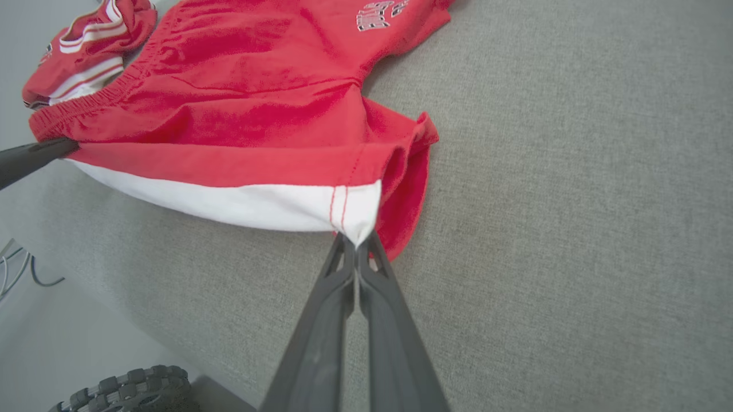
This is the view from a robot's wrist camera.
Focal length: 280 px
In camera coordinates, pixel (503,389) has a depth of 13 cm.
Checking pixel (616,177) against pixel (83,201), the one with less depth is pixel (616,177).
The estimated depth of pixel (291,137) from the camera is 19 cm.
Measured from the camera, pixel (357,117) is 18 cm away.
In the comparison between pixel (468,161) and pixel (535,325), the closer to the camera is pixel (535,325).
